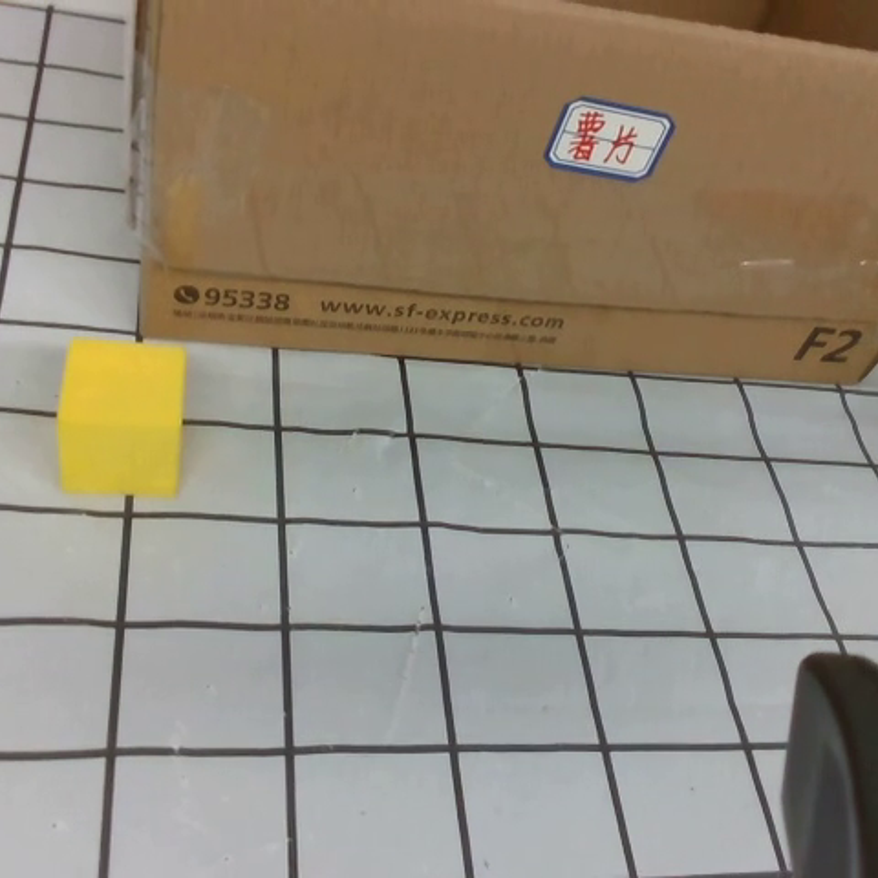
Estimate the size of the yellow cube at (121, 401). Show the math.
Actual span ≈ 4.8 cm
Edge pixels: (116, 493), (125, 343)
Span in pixels = √((125 − 116)² + (493 − 343)²) = 150 px
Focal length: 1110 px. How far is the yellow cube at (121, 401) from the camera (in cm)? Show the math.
Distance = focal length × actual span ÷ span in pixels = 1110 × 4.8 ÷ 150 = 35.5 cm
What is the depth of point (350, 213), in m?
0.367
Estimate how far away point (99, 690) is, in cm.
31.8
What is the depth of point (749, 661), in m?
0.381
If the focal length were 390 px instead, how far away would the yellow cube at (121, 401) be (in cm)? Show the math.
Distance = focal length × actual span ÷ span in pixels = 390 × 4.8 ÷ 150 = 12.5 cm
